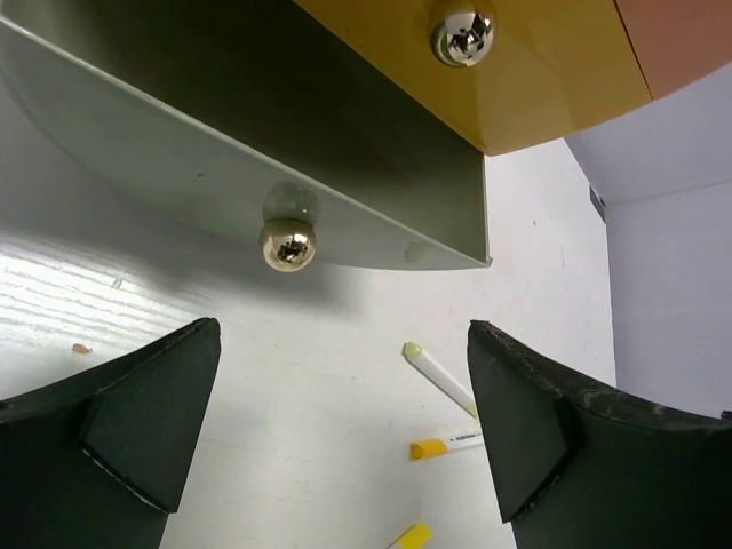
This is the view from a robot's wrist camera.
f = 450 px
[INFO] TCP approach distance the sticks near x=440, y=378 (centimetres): 8.6
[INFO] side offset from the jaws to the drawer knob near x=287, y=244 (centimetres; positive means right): -2.2
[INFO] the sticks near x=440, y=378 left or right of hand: right
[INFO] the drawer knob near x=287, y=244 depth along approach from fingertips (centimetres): 4.0
